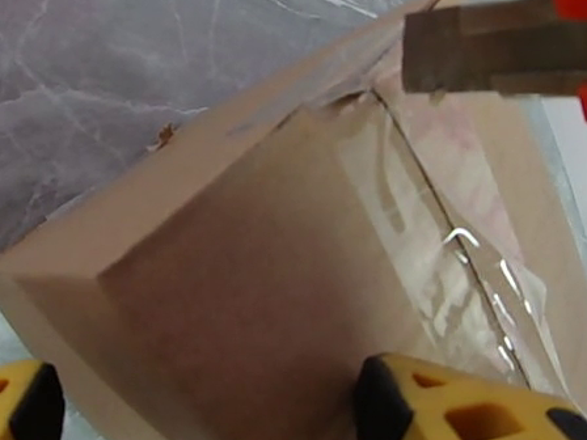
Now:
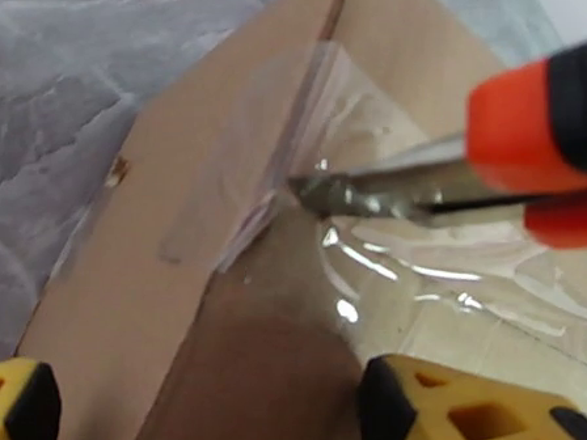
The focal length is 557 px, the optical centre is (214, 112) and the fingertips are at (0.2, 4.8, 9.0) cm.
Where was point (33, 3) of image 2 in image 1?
[97, 97]
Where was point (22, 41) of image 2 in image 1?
[81, 136]
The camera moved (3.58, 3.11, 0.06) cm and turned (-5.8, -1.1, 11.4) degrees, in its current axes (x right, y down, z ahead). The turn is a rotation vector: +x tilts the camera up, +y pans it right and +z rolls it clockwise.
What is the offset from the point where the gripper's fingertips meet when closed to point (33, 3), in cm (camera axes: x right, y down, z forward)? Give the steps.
Same point in image 1: (97, 97)
Lens distortion: too large to triangulate
Estimated depth ≈ 25.9 cm
Right of the camera ≈ -8.9 cm
Down from the camera ≈ -5.4 cm
From the fingertips = (right, down, depth) - fingertips = (-8.9, -5.4, 25.9) - (0.2, 4.8, 9.0) = (-9.1, -10.2, 16.9) cm
Is that point where the fingertips would close? no
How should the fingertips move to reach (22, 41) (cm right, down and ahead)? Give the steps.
Same point in image 1: (81, 136)
Lens distortion: too large to triangulate
Estimated depth ≈ 25.1 cm
Right of the camera ≈ -9.1 cm
Down from the camera ≈ -3.4 cm
From the fingertips = (right, down, depth) - fingertips = (-9.1, -3.4, 25.1) - (0.2, 4.8, 9.0) = (-9.3, -8.2, 16.1) cm
Is that point where the fingertips would close? no
